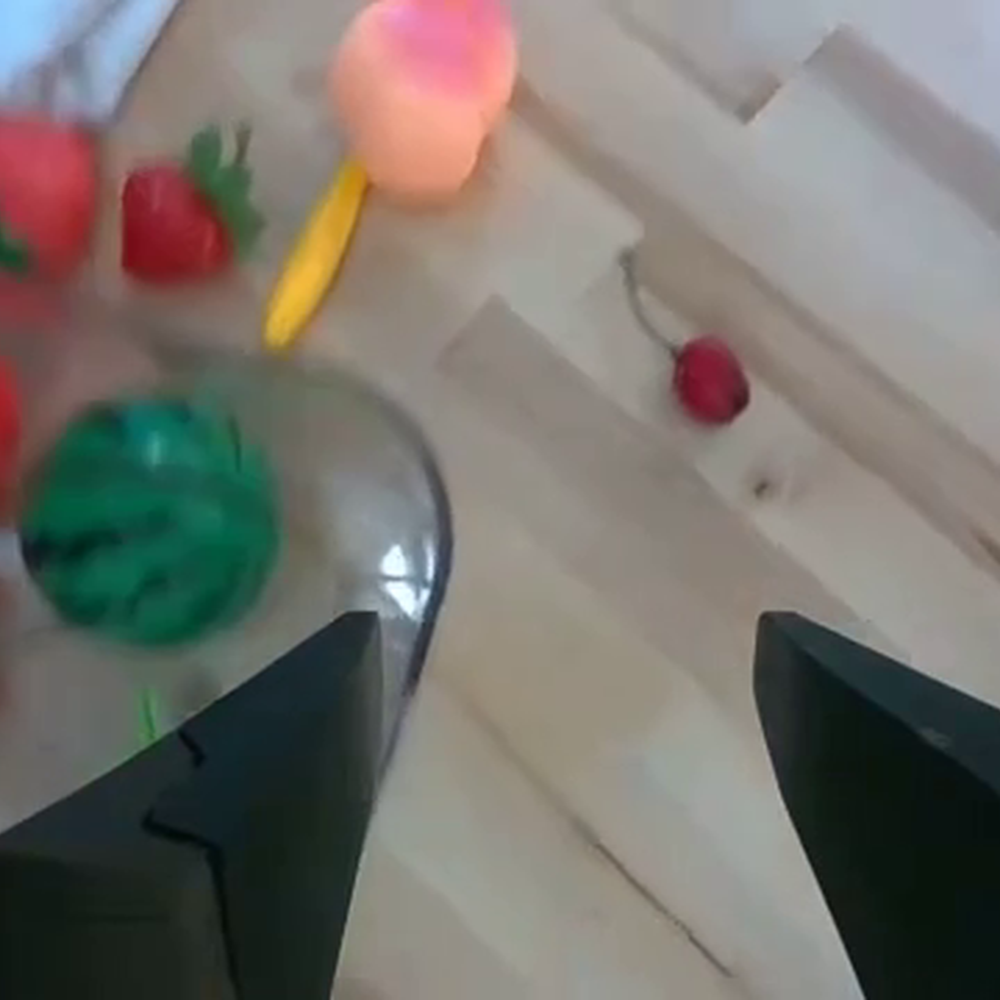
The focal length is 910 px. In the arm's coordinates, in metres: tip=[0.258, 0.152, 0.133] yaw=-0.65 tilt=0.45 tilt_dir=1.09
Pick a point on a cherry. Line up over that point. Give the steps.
Cherry: pixel (709, 379)
Spot straight below the gripper: (590, 607)
Error right in the image ≈ 0.033 m
Error up in the image ≈ 0.061 m
Image right, in the arm's axes = (cos(yaw), sin(yaw)) = (cos(-0.65), sin(-0.65)) = (0.796, -0.605)
Image up, in the arm's axes = (-sin(yaw), cos(yaw)) = (0.605, 0.796)
Move = error right × image right + error up × image up = 0.033 × (0.796, -0.605) + 0.061 × (0.605, 0.796) = (0.063, 0.029) m
Goal = tip + move = (0.258, 0.152) + (0.063, 0.029) = (0.321, 0.181) m
Length of the move = √(0.063² + 0.029²) = 0.069 m
Lined up before the move (within 0.02 m)? 0.069 ≥ 0.02, so no
